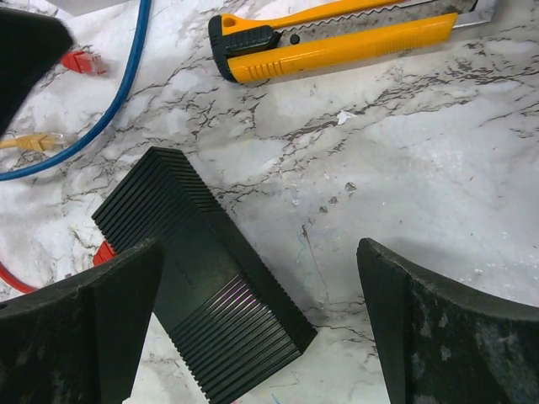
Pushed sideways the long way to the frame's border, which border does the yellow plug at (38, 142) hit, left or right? right
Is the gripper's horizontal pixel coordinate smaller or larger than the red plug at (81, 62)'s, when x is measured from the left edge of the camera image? larger
